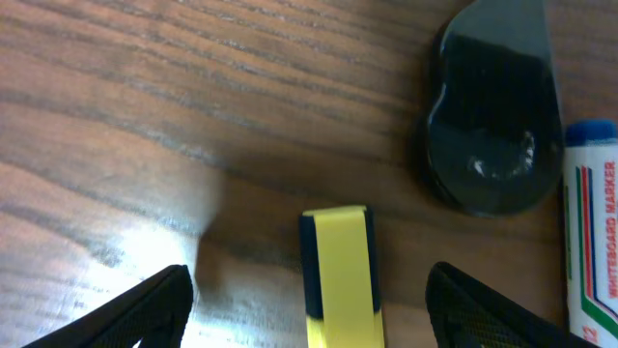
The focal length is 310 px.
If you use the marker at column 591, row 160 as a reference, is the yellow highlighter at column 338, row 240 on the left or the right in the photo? left
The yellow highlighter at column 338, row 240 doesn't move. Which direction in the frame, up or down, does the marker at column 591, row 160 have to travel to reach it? down
